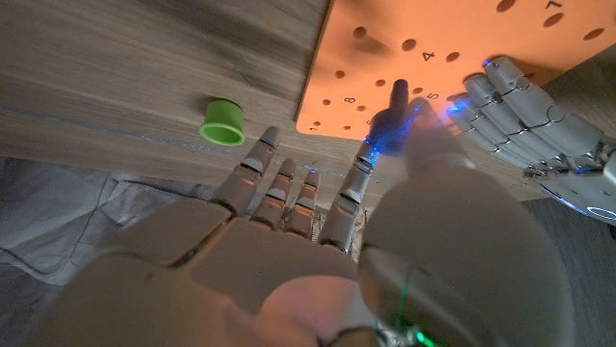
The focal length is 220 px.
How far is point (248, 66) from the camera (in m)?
0.197
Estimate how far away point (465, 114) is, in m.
0.224
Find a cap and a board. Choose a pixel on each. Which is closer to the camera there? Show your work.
Cap: at (221, 120), depth ~ 23.1 cm
Board: at (500, 48), depth ~ 16.6 cm
Comparison: 16.6 < 23.1
Closer to the camera: board
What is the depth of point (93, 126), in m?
0.306
